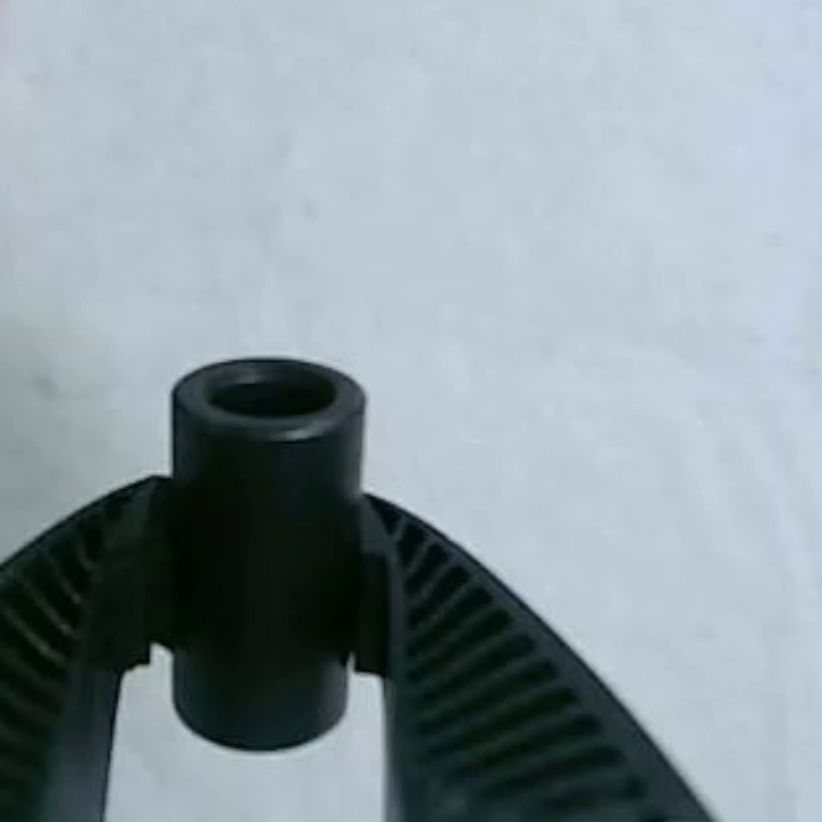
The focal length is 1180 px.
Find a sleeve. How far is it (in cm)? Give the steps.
Pixel: (269, 487)
Endpoints: (275, 358), (275, 749)
Apparent size = 749 - 358 = 391 px
Actual size ≈ 4.3 cm
Depth = focal length × actual size / apparent size = 1180 × 4.3 / 391 = 13.0 cm
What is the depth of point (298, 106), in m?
0.23
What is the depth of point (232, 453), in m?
0.12
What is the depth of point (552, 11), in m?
0.23
